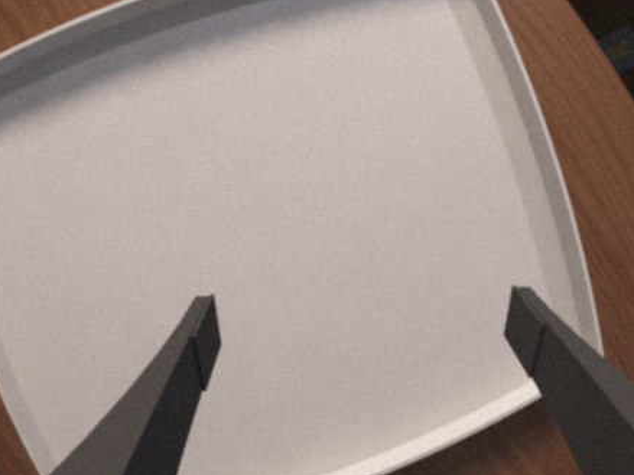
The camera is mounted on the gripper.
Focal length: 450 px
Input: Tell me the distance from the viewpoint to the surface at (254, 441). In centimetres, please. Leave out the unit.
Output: 19
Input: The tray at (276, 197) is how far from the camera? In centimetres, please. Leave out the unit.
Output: 19
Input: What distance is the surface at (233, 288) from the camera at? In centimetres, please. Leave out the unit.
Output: 19
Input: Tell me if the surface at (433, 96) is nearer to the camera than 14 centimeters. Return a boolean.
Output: False
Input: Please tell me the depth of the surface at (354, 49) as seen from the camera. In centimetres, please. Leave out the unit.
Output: 20
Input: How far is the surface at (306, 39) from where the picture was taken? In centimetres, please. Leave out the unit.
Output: 19
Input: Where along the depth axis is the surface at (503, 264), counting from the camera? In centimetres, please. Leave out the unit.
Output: 21
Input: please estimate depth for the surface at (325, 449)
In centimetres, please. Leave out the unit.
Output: 20
